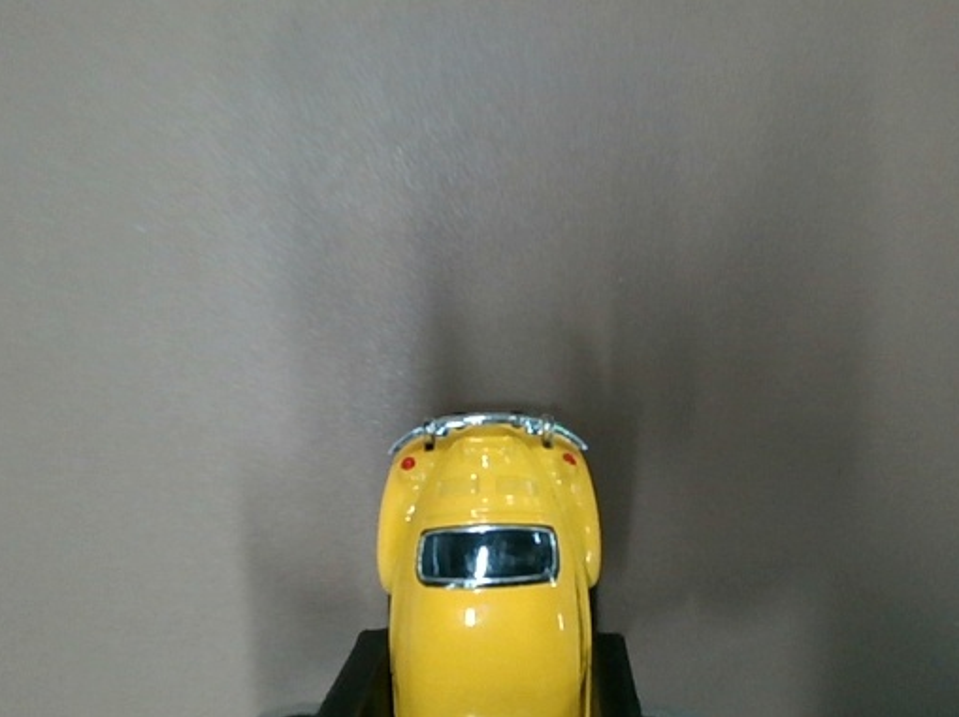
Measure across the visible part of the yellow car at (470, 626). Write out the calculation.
Real size ≈ 3.9 cm
Edges: (390, 626), (590, 626)
Size in pixels = 590 − 390 = 200 px
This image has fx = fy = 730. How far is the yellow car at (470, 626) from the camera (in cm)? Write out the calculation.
Depth = focal length × real size ÷ size in pixels = 730 × 3.9 ÷ 200 = 14.2 cm
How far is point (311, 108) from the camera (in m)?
0.157
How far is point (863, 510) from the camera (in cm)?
17.7
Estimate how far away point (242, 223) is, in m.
0.160
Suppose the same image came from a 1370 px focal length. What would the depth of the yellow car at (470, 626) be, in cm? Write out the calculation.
Depth = focal length × real size ÷ size in pixels = 1370 × 3.9 ÷ 200 = 26.7 cm
